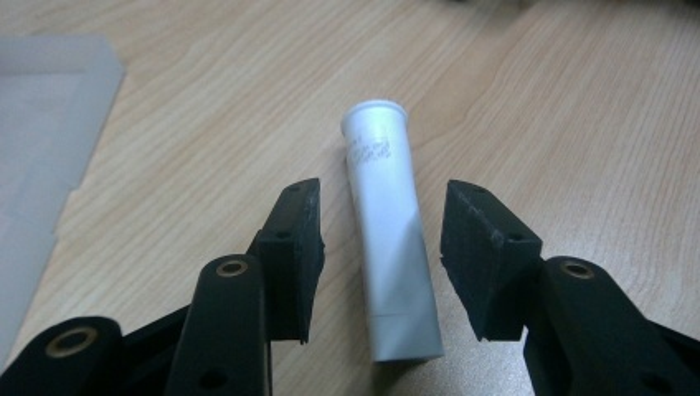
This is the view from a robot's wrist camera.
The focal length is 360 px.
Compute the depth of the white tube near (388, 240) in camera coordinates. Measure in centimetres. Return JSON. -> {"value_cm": 10}
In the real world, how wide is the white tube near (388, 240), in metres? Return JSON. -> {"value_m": 0.02}
